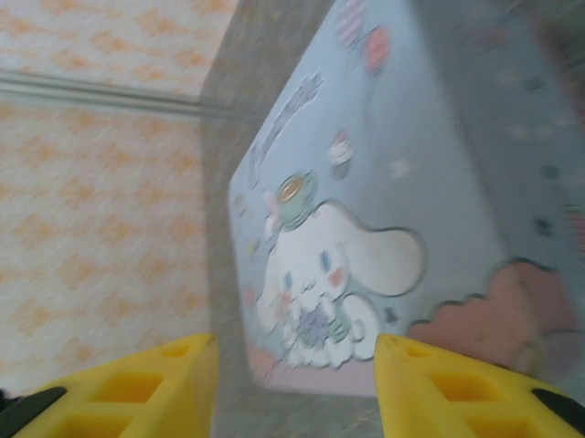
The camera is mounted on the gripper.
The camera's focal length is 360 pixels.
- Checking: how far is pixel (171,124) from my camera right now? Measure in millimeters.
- ~745 millimeters
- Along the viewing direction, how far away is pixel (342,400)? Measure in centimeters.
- ~25.8 centimeters
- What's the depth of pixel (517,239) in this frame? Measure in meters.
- ~0.078 meters
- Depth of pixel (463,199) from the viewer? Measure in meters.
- ~0.082 meters
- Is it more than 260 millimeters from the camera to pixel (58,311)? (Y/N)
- Y
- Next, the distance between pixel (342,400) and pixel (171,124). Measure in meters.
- ~0.655 meters
